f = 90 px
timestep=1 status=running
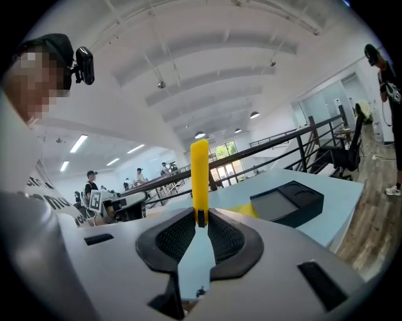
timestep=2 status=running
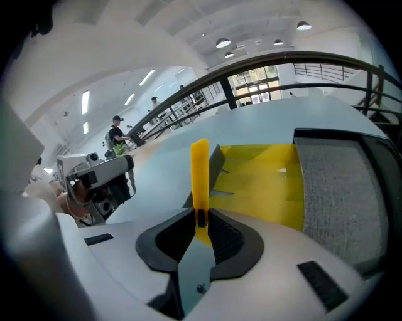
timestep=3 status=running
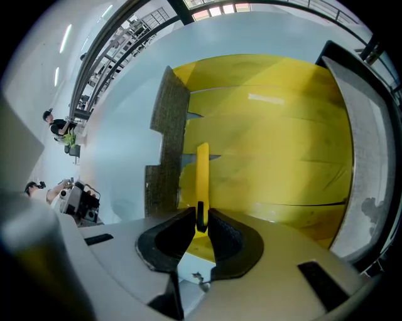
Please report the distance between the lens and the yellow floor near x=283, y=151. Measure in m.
roughly 0.08 meters
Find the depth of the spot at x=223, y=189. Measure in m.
roughly 0.10 meters
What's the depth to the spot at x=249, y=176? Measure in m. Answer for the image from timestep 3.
roughly 0.09 meters
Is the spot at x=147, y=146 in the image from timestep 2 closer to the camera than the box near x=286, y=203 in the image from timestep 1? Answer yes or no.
no
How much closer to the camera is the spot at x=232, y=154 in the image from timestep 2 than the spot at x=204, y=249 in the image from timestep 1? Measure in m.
0.07 meters
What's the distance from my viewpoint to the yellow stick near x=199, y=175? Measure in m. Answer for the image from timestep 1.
roughly 0.10 meters
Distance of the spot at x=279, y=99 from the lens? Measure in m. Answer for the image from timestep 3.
roughly 0.08 meters
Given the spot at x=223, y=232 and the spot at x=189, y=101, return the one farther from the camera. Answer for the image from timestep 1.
the spot at x=189, y=101
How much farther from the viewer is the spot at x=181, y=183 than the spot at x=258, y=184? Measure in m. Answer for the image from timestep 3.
roughly 0.03 meters
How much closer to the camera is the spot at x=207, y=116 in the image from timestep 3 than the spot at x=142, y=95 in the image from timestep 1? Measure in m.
2.44 meters
